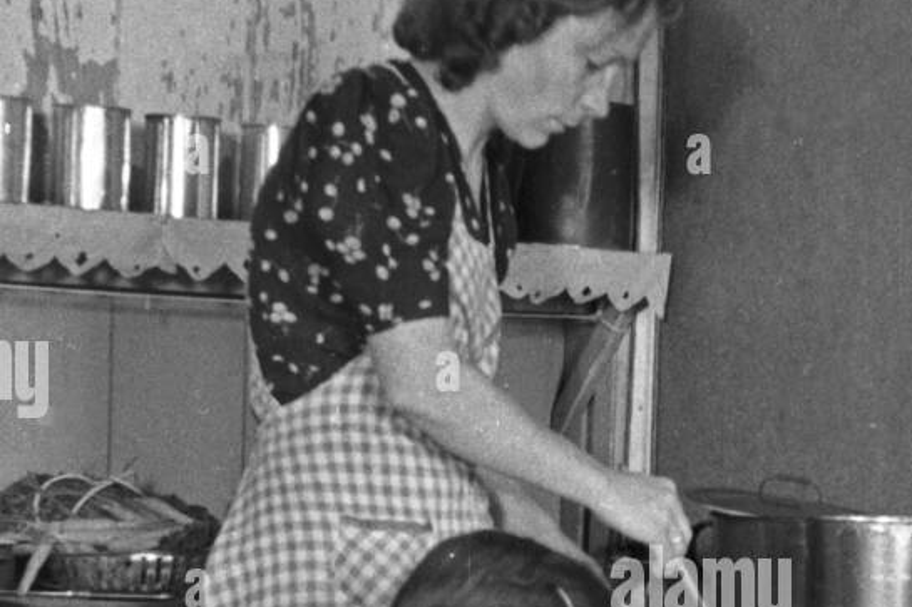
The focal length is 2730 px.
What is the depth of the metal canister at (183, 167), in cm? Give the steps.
Edge pixels: (180, 114), (180, 220)
True size ≈ 13.3 cm
Size in the image = 220 − 114 = 106 px
Depth = focal length × true size / size in the image = 2730 × 13.3 / 106 = 342.5 cm
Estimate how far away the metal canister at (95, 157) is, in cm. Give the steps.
Edge pixels: (90, 103), (90, 212)
True size ≈ 13.4 cm
Size in the image = 212 − 103 = 109 px
Depth = focal length × true size / size in the image = 2730 × 13.4 / 109 = 335.6 cm
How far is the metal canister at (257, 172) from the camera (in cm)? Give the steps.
Edge pixels: (280, 123), (238, 217)
True size ≈ 13.2 cm
Size in the image = √((280 − 238)² + (217 − 123)²) = 103 px
Depth = focal length × true size / size in the image = 2730 × 13.2 / 103 = 349.9 cm
